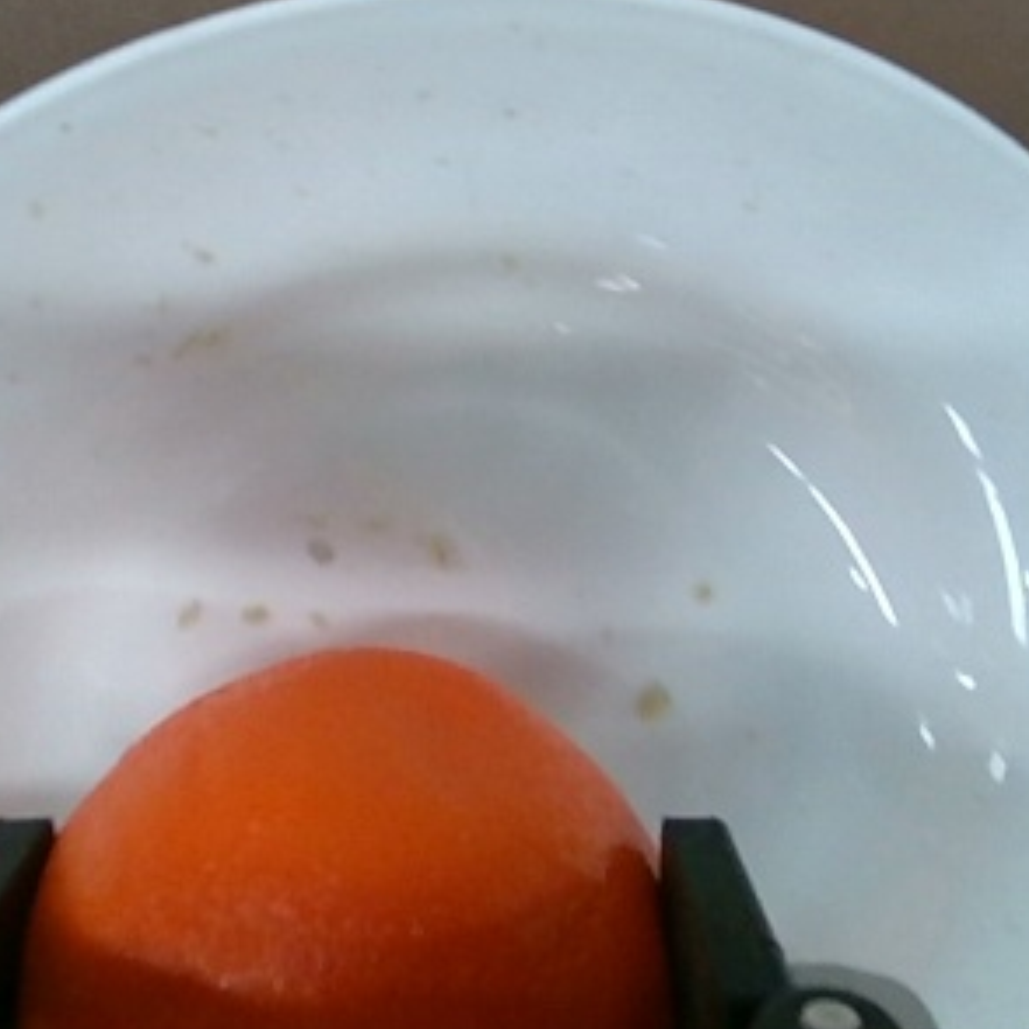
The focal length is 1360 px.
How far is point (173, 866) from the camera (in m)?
0.13
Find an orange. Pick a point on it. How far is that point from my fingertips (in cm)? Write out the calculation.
Where the fingertips would meet: at (356, 874), depth ≈ 16.4 cm
Orange: at (348, 904), depth ≈ 12.3 cm
Ahead = object depth − fingertip depth = 12.3 − 16.4 = -4.1 cm
Right of the fingertips ≈ 0.2 cm
Down from the fingertips ≈ -1.3 cm
Total distance = √(ahead² + right² + down²) = √((-4.1)² + 0.2² + (-1.3)²) = 4.3 cm
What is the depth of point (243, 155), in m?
0.16
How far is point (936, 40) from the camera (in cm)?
19.0
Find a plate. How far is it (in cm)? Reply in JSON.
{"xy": [782, 239], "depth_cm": 17.3}
